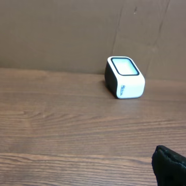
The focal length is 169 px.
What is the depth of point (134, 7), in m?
0.53
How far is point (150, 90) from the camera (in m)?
0.56
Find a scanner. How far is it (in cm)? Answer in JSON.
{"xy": [125, 77], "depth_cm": 47.1}
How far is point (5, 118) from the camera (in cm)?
37.0
